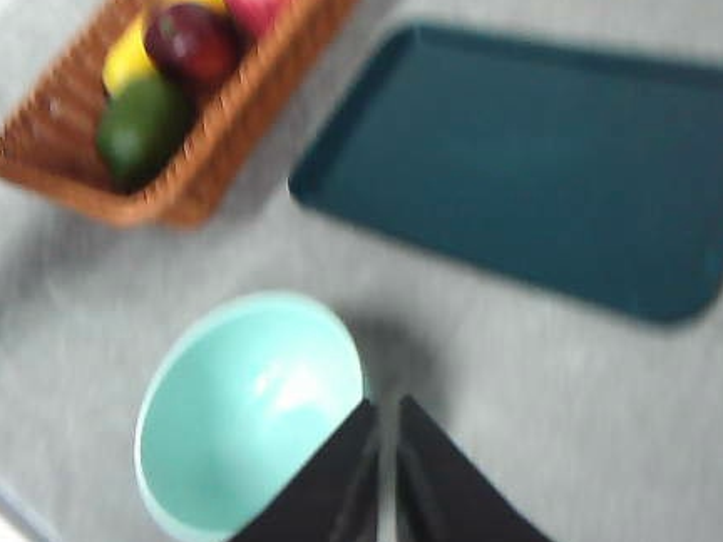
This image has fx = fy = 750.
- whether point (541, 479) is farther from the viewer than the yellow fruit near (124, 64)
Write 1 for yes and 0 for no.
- 0
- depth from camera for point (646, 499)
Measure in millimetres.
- 323 mm
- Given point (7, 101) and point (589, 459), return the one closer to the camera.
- Point (589, 459)
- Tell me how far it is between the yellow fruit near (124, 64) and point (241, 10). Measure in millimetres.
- 94 mm
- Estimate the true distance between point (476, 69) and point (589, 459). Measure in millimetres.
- 255 mm
